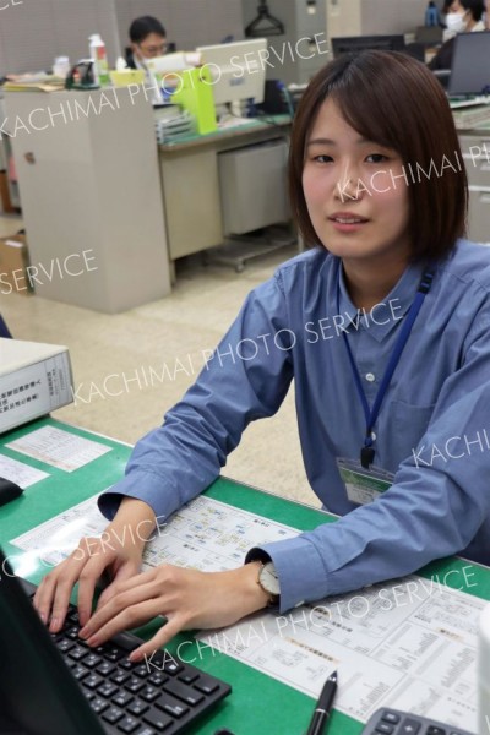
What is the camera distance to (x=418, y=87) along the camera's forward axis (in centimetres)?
109

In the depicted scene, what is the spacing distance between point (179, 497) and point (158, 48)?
4.93 m

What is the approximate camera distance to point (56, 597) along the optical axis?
3.08 feet

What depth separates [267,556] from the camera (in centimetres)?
96

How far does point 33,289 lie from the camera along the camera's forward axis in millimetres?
4621

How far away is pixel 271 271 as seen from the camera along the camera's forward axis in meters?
4.76

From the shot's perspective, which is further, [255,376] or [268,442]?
[268,442]

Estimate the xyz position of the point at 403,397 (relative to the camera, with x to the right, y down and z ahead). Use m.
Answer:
(0.23, 0.04, 1.18)

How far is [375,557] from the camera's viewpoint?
0.96m

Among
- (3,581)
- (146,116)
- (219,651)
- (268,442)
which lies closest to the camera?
(3,581)

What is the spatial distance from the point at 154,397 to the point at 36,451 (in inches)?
76.6

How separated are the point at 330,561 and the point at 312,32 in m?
7.18

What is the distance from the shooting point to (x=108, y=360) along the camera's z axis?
3648mm

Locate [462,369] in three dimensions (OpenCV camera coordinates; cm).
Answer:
(28, 0, 106)

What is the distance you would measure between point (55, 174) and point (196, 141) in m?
0.77

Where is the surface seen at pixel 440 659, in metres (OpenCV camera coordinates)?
(0.20, 0.30, 0.83)

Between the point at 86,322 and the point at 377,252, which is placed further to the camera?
the point at 86,322

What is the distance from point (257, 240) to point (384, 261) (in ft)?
13.7

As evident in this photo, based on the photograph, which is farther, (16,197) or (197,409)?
(16,197)

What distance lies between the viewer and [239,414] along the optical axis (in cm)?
129

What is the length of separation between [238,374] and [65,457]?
1.00 feet

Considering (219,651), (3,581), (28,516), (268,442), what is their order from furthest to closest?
(268,442), (28,516), (219,651), (3,581)

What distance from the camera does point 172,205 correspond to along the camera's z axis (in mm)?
4457
